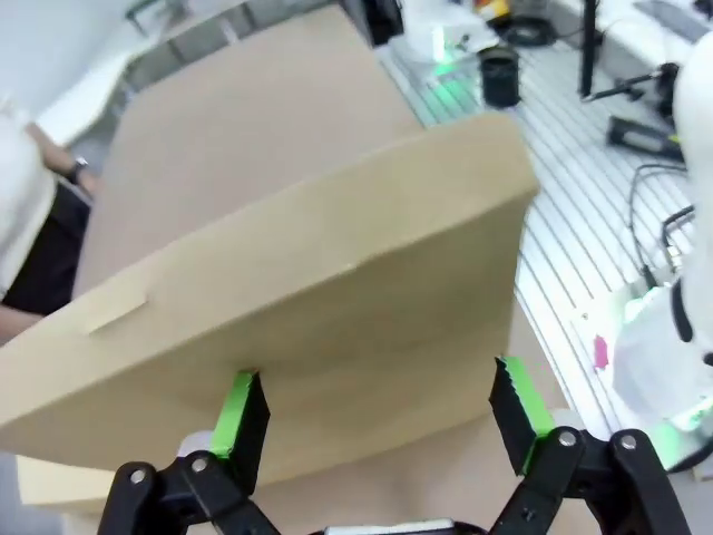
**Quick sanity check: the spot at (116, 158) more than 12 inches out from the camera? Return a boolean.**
true

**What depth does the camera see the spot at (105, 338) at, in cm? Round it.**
11 centimetres

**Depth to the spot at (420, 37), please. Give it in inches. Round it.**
31 inches

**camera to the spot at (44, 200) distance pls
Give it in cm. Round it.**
61 centimetres

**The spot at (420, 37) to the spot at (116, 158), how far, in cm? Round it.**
70 centimetres

